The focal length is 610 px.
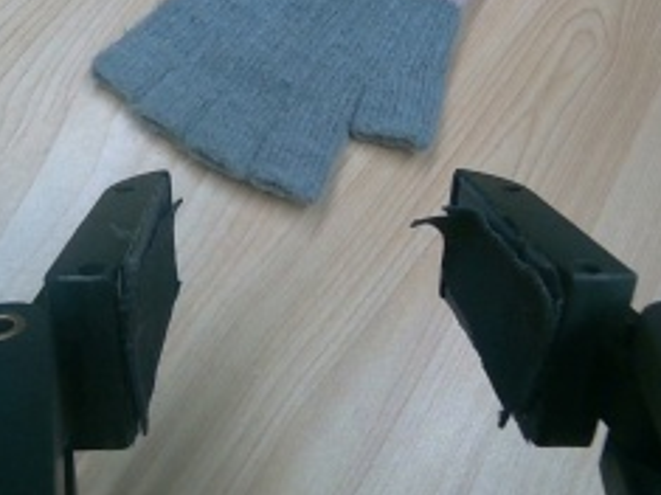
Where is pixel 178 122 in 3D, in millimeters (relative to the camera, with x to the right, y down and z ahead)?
(-51, -42, 199)

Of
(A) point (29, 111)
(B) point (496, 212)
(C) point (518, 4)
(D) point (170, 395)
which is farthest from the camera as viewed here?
(C) point (518, 4)

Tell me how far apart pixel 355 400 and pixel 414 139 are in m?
0.093

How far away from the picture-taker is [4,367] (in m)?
0.065

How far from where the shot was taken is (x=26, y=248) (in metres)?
0.180

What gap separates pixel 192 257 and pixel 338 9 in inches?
4.46

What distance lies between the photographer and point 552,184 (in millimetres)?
230

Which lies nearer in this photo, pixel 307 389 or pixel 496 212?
pixel 496 212

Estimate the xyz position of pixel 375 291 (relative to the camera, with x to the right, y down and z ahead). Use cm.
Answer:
(1.4, 1.4, 19.9)

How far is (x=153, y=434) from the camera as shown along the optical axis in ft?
0.552

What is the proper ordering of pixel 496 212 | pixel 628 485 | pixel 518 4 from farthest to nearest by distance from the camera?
pixel 518 4 → pixel 496 212 → pixel 628 485

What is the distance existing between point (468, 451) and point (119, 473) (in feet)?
0.329

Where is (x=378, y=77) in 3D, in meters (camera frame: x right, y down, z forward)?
(0.017, -0.063, 0.225)

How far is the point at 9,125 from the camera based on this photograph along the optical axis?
19.5 centimetres

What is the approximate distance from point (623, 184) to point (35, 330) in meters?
0.221

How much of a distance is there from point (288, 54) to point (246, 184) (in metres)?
0.054

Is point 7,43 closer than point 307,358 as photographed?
No

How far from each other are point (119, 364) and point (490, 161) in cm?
17.8

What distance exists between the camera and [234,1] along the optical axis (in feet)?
0.734

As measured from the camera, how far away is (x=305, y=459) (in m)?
0.175

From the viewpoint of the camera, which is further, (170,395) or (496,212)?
(170,395)

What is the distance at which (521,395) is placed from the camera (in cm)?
8.9

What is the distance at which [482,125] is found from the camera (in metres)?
0.234
